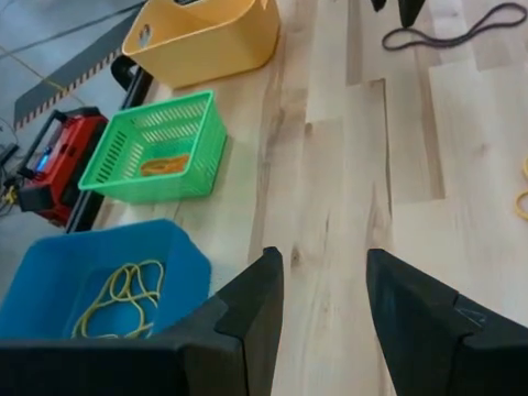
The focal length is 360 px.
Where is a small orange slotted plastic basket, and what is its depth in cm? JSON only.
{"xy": [198, 42], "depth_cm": 42.6}
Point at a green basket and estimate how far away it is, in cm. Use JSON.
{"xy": [172, 128], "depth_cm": 43.7}
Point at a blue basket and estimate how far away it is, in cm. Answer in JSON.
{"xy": [68, 263], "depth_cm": 37.3}
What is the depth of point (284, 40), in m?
0.482
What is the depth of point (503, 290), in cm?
23.9
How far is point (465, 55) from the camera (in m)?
0.352
